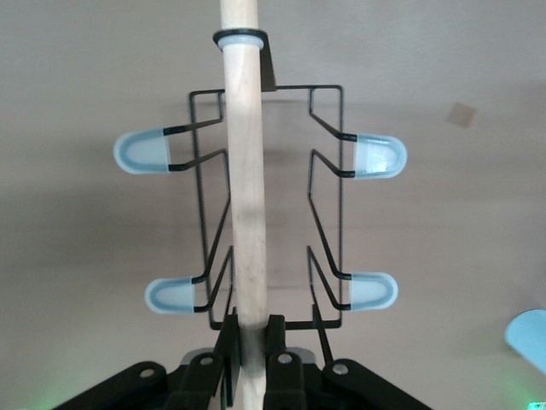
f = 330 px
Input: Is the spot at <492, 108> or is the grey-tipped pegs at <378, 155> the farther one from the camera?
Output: the spot at <492, 108>
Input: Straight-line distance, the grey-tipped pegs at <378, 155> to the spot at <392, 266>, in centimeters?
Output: 34 cm
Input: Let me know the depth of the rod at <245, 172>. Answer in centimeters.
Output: 12 cm
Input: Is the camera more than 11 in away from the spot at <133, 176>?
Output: yes
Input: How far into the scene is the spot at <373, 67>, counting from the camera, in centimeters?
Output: 36 cm
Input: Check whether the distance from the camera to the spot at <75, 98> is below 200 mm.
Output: no
